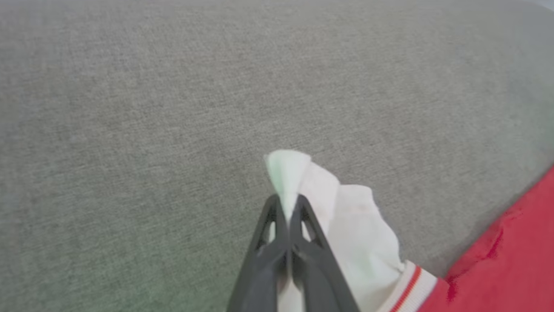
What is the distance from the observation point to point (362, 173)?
191 mm

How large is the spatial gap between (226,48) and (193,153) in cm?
7.6

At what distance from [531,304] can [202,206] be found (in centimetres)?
23.6

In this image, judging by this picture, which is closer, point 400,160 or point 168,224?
point 168,224

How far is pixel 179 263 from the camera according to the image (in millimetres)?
142

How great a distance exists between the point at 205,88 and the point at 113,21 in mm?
64

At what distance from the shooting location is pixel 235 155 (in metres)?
0.170

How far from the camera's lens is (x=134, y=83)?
0.554 ft

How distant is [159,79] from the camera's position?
17.4 centimetres

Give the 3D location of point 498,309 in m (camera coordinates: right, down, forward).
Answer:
(0.145, 0.101, 0.187)

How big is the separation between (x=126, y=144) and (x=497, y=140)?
281 mm

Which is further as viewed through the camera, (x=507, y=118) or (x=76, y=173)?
(x=507, y=118)

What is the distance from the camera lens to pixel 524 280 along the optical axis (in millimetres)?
204

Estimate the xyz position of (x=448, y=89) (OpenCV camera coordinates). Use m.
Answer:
(0.146, -0.057, 0.250)

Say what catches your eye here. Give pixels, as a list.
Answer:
- white cloth [327, 203]

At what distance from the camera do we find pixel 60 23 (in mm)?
166

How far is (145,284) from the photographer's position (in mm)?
135

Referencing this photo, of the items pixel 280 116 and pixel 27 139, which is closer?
pixel 27 139
